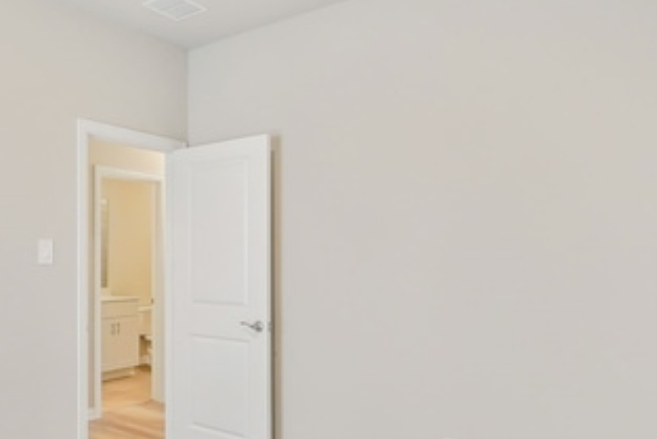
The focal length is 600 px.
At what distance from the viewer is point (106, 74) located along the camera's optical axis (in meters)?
3.35

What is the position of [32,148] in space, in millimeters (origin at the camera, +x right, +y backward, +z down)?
(-1507, -2882, -372)

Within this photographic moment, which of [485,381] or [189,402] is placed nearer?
[485,381]

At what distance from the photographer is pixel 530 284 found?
2.92 m

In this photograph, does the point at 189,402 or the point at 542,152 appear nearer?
the point at 542,152

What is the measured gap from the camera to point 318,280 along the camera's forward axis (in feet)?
11.3

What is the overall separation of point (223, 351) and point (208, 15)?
1.94 metres

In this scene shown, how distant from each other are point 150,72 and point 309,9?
3.32 feet

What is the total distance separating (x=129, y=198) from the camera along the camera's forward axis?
7.40m

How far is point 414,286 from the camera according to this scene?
317 centimetres

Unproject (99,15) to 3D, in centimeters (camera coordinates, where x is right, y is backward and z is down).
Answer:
(-129, -331, -114)

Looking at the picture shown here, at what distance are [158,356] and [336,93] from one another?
2.93 metres

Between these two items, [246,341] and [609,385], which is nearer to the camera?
[609,385]

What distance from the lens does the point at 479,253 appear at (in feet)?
9.94

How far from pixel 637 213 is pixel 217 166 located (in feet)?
6.84

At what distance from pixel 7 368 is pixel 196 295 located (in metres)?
1.26

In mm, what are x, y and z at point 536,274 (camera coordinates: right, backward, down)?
(868, -2908, 254)

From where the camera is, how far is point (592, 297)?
280cm

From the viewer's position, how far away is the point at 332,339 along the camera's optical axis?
3375mm

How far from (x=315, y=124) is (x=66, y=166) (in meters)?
1.40

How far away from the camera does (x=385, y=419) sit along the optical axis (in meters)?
3.20
